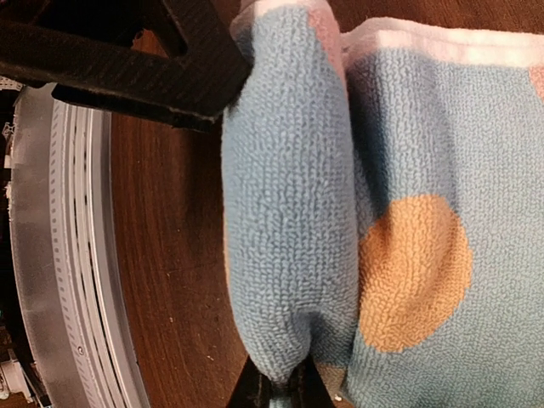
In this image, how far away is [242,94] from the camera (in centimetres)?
6.3

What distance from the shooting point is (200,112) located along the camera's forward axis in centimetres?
6.0

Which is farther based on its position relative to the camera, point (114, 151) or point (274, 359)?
point (114, 151)

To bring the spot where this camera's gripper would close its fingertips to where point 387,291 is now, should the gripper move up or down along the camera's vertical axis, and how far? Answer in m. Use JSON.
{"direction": "up", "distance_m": 0.030}

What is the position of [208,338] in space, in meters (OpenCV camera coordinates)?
(-0.036, 0.073, 0.139)

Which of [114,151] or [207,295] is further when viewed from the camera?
[114,151]

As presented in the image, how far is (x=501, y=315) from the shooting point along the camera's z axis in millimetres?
66

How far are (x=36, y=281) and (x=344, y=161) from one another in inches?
19.75

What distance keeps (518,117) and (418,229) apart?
4.9 centimetres

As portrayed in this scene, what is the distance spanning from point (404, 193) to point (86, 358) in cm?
33.1

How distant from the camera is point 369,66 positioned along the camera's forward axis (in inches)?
2.87

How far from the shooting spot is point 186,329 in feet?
0.48

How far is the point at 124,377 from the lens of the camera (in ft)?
0.65

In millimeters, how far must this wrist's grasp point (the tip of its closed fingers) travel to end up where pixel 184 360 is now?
93

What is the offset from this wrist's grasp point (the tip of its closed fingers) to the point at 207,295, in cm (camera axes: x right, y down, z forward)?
(-3.6, -0.7, 4.6)

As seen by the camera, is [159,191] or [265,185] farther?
[159,191]

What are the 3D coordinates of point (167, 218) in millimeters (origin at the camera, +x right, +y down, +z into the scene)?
(-60, 9, 153)

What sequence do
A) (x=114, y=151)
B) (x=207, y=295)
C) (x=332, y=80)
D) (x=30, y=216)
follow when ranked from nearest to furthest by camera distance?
(x=332, y=80), (x=207, y=295), (x=114, y=151), (x=30, y=216)

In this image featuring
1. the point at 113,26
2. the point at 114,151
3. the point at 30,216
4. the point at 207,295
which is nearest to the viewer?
the point at 113,26

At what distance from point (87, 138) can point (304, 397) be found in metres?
0.25

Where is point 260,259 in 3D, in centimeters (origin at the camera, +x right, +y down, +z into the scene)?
(-0.3, 1.3, 6.4)

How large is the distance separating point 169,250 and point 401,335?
125 millimetres

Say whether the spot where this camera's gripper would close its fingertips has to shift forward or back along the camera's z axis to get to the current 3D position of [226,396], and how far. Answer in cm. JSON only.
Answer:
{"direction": "forward", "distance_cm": 4.3}

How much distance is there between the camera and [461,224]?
0.07m

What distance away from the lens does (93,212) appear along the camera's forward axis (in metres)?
0.20

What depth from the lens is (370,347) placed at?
0.247 ft

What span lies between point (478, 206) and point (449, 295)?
0.094 feet
